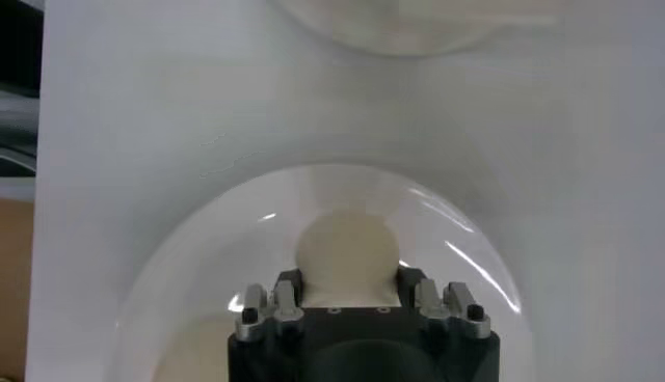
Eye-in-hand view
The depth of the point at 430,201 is 0.258 meters.
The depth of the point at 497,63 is 0.290 meters.
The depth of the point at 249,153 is 0.264 meters.
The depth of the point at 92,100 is 0.253 meters.
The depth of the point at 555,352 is 0.290 meters.
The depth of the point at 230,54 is 0.265 meters.
